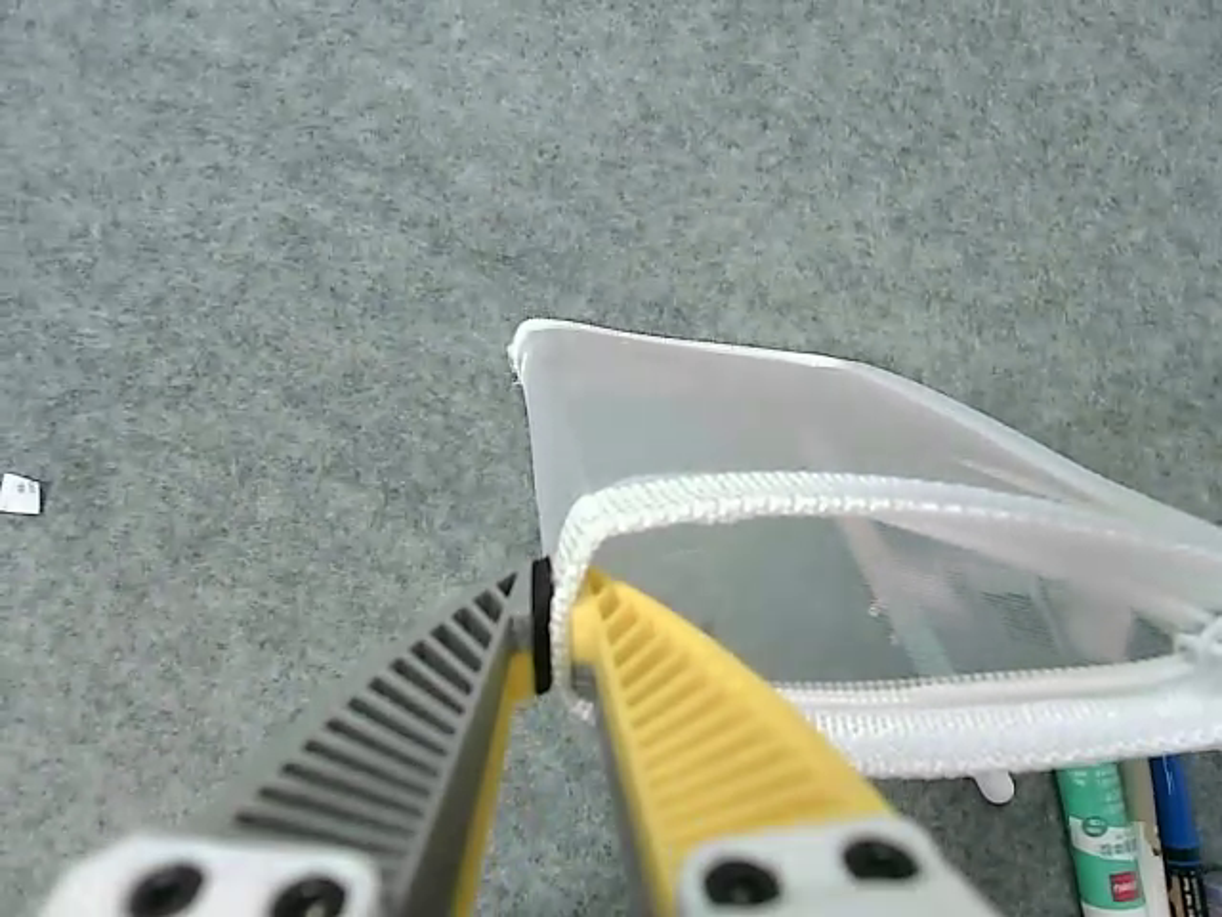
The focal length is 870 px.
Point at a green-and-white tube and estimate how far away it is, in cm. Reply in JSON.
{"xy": [1098, 845], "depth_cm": 29.9}
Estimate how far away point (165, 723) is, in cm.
28.8
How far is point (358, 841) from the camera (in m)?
0.079
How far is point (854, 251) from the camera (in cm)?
33.8
